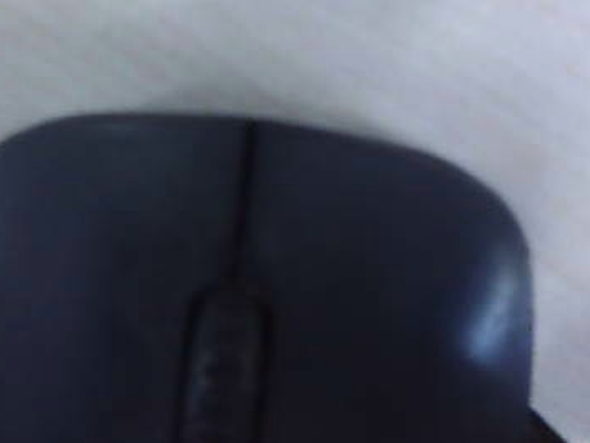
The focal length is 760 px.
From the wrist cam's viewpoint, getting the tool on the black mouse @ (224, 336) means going up.
